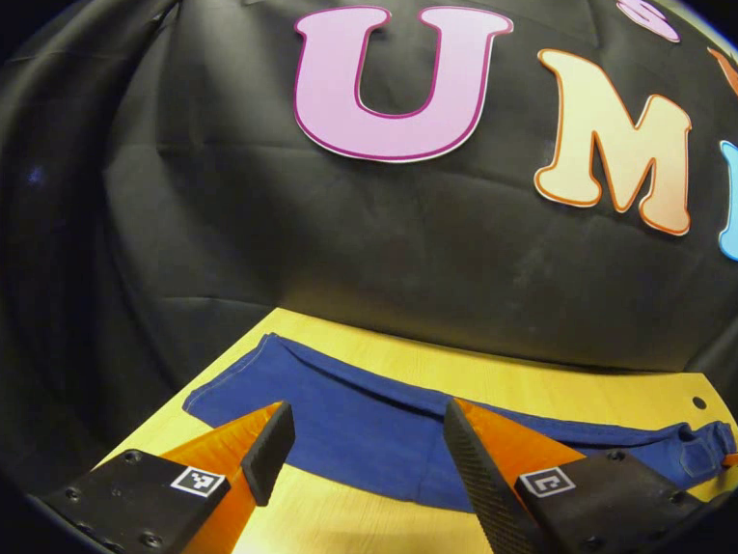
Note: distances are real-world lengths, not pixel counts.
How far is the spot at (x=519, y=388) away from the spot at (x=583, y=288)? Measured point to point, the spot at (x=519, y=388) and the spot at (x=583, y=288) are 0.218 metres apart.
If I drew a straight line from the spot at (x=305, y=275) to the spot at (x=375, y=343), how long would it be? The vector from the spot at (x=305, y=275) to the spot at (x=375, y=343) has a length of 0.188 metres.
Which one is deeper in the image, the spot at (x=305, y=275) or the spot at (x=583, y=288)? Of the spot at (x=583, y=288) and the spot at (x=305, y=275), the camera is farther from the spot at (x=305, y=275).
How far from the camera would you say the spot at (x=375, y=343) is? The camera's distance to the spot at (x=375, y=343) comes out to 0.547 metres.
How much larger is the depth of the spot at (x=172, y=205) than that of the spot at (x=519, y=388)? Compared with the spot at (x=519, y=388), the spot at (x=172, y=205) is farther from the lens by 0.080 metres.
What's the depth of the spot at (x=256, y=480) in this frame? As far as I can tell, the spot at (x=256, y=480) is 0.082 metres from the camera.
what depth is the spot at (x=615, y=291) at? The range from the camera to the spot at (x=615, y=291) is 0.389 metres.
